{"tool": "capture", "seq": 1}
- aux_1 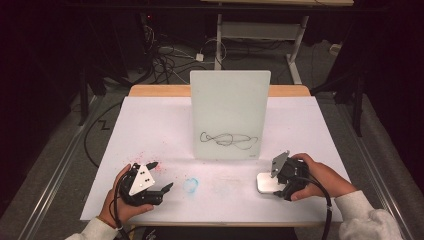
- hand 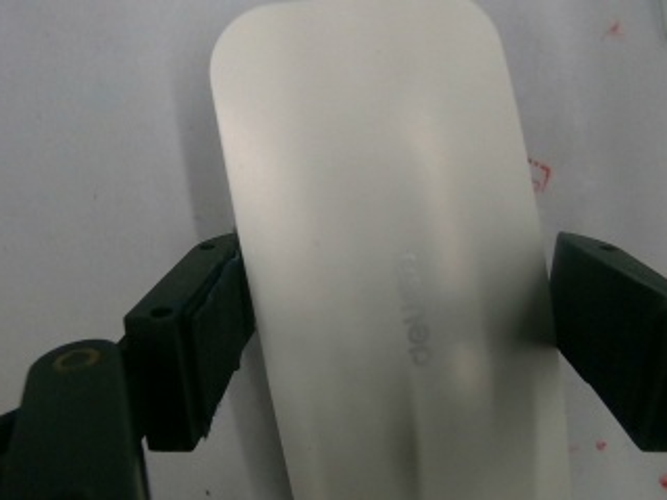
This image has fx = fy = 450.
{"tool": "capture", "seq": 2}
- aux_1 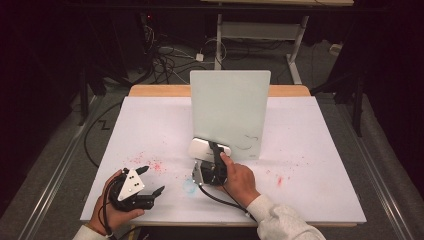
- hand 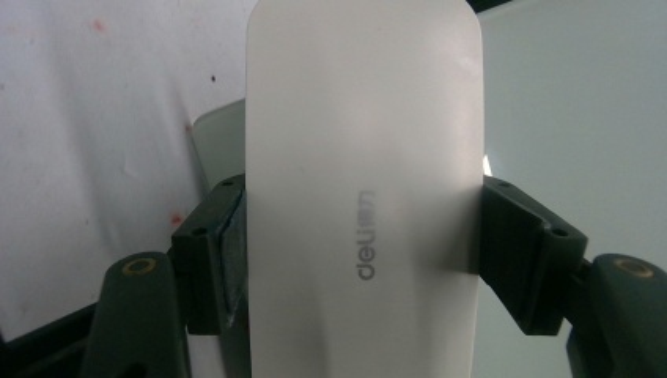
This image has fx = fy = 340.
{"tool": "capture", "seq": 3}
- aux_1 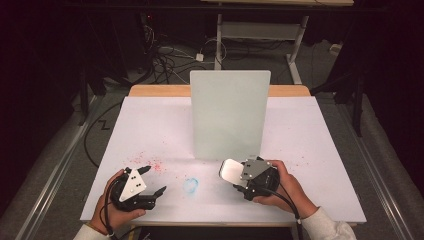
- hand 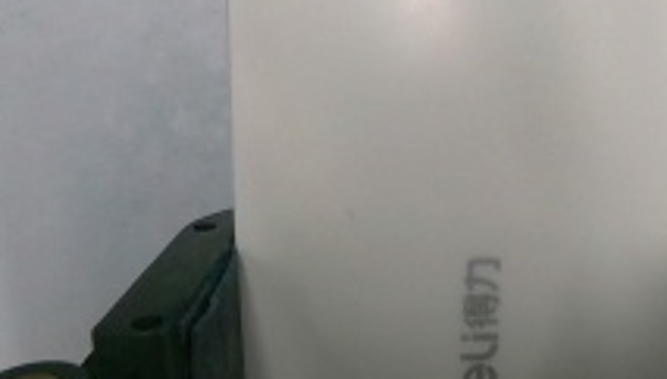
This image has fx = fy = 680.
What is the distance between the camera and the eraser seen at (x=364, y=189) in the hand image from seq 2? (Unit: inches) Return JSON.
{"estimate_in": 3.3}
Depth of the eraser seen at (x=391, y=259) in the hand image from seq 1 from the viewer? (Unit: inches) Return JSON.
{"estimate_in": 3.9}
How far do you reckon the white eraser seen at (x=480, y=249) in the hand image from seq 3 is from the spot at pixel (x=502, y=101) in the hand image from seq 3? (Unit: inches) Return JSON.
{"estimate_in": 0.7}
